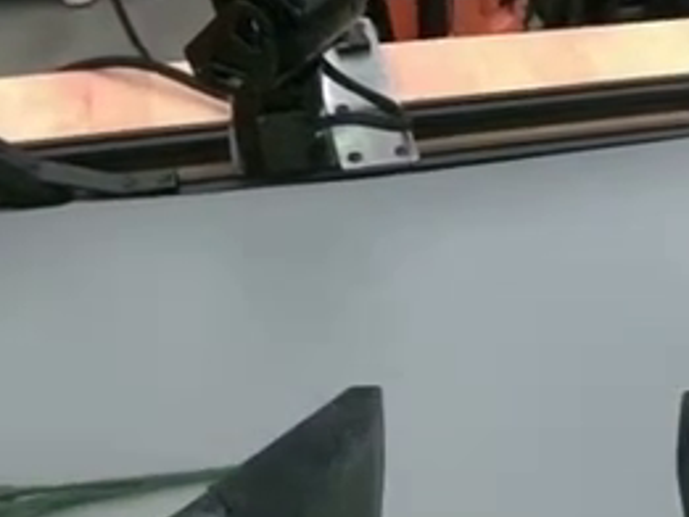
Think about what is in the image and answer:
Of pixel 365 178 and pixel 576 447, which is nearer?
pixel 576 447

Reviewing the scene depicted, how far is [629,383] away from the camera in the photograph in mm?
419

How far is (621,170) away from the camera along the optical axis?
53.7 centimetres

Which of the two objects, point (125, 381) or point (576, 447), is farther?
point (125, 381)

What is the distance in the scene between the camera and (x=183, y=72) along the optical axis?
63.9cm

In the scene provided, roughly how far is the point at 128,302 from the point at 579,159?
290 millimetres

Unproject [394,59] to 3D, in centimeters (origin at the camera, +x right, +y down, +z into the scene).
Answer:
(4.0, -15.2, 65.6)

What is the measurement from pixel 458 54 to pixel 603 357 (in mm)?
314

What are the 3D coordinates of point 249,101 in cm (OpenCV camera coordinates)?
(-5.2, -8.9, 49.8)

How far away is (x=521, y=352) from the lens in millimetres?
437

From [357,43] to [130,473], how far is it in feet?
1.139

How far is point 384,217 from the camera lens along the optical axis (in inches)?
20.17

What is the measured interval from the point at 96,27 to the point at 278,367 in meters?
2.226

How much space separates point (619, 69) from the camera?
0.636 metres

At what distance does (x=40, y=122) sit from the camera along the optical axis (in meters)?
0.618

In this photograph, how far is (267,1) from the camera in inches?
17.59

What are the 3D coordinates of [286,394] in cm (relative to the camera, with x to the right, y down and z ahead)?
(-2.7, 6.7, 42.5)

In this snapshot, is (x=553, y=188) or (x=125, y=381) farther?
(x=553, y=188)

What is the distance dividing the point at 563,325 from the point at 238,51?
0.228 metres

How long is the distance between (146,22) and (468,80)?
2034 mm

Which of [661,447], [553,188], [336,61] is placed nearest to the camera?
[661,447]

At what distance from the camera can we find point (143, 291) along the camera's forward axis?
477mm

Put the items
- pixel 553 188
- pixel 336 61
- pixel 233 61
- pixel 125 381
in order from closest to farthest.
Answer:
pixel 125 381 < pixel 233 61 < pixel 553 188 < pixel 336 61
